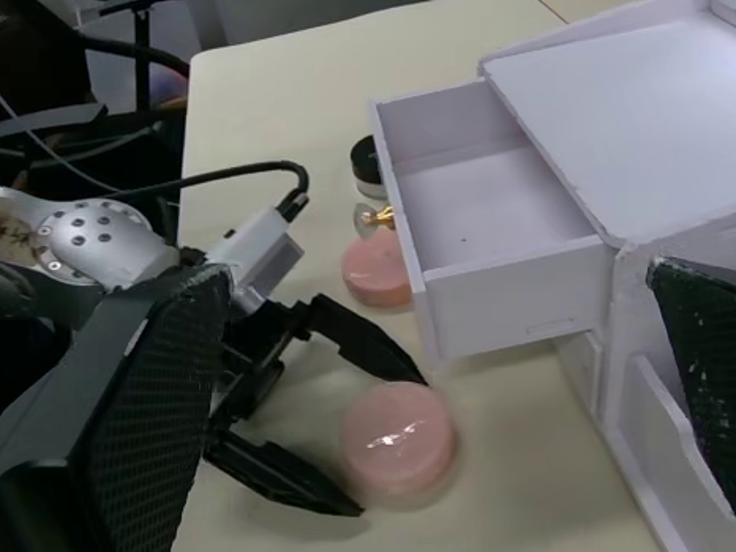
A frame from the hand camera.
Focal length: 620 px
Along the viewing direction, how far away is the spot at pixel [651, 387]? Roughly 232 millimeters
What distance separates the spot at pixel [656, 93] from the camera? Roughly 274 millimeters
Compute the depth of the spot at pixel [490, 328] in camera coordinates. Roughly 247 millimeters
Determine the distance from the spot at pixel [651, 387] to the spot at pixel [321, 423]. Roughly 163 millimeters
